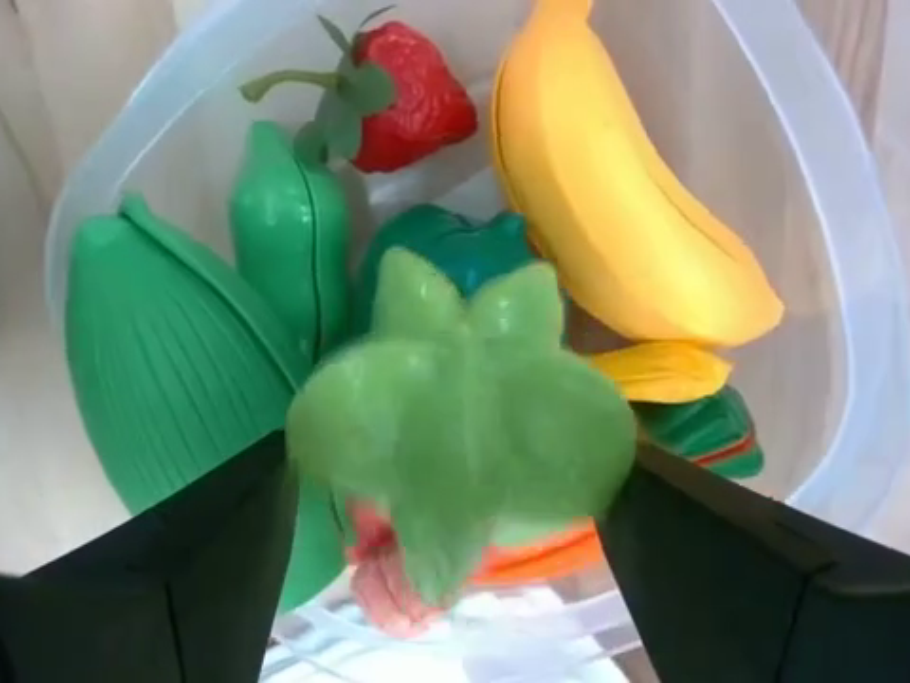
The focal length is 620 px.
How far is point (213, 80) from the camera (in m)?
0.170
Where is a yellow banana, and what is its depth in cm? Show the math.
Pixel: (660, 268)
Edges: (511, 45), (703, 342)
Apparent span = √((703 - 511)² + (342 - 45)²) = 354 px
True span ≈ 8.0 cm
Depth = focal length × true span / apparent span = 620 × 8.0 / 354 = 14.0 cm
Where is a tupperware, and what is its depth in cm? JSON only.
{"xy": [740, 101], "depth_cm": 15.5}
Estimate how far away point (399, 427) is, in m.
0.085
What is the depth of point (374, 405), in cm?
8.6
